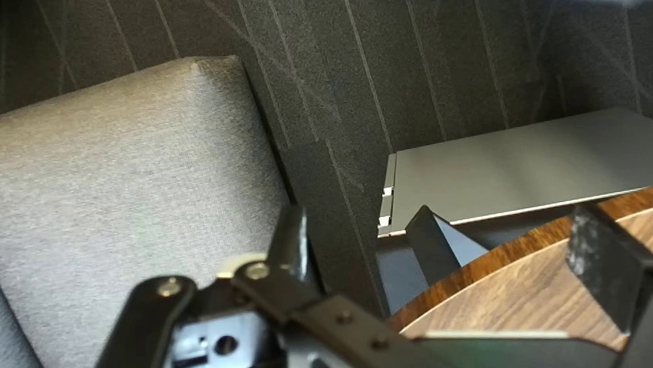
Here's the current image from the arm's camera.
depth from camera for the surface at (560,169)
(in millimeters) Approx. 886 mm
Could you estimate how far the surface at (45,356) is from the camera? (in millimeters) Approx. 1229 mm
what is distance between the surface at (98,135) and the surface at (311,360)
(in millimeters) Approx. 1045 mm
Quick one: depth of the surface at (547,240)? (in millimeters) Approx. 265 mm
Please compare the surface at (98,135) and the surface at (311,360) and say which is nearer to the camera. The surface at (311,360)
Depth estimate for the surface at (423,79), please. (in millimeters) Approx. 1262 mm
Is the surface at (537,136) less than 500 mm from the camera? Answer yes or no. No
